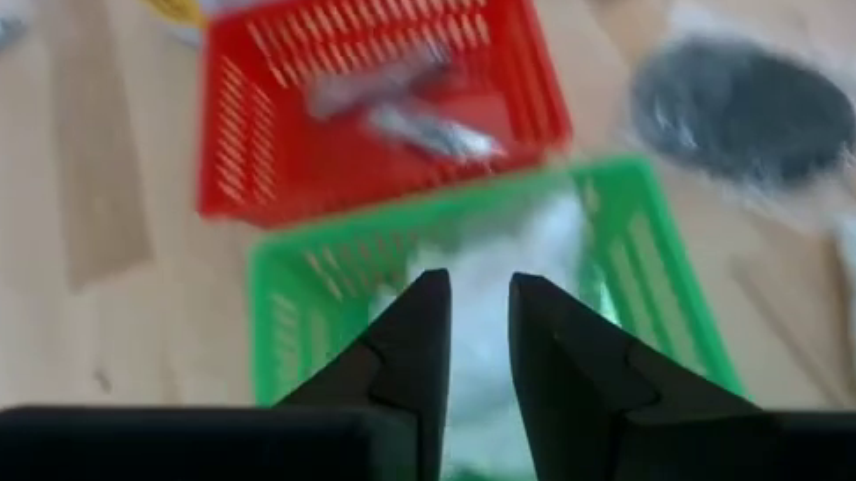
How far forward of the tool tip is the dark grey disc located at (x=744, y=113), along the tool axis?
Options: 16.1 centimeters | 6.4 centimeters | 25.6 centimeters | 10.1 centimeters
16.1 centimeters
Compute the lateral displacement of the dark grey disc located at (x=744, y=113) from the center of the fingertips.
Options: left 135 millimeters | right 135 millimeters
right 135 millimeters
